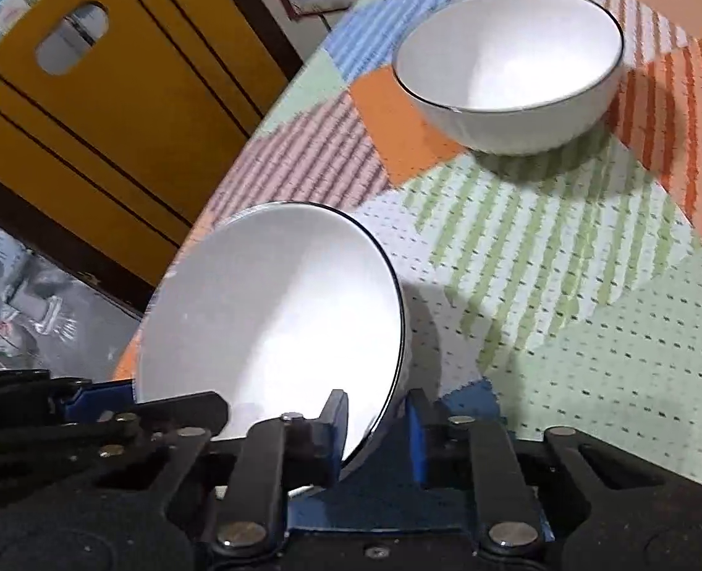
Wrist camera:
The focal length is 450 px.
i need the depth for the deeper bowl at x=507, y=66 about 0.240 m
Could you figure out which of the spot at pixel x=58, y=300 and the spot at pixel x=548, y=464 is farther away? the spot at pixel x=58, y=300
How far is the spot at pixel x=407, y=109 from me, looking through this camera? about 0.285 m
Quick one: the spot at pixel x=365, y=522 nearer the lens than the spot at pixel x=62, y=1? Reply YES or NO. YES
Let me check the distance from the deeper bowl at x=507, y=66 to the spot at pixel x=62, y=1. about 0.447 m
